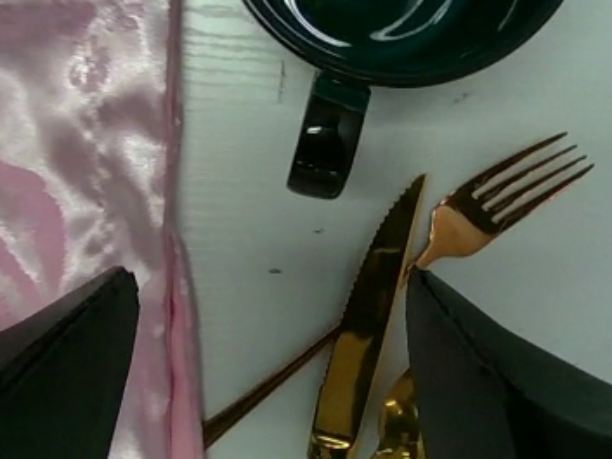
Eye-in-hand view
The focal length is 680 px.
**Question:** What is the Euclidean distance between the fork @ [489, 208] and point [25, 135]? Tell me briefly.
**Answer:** Close to 0.168 metres.

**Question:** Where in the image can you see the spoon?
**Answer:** [385, 451]

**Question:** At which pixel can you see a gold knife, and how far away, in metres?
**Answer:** [359, 373], 0.258 metres

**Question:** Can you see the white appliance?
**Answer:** no

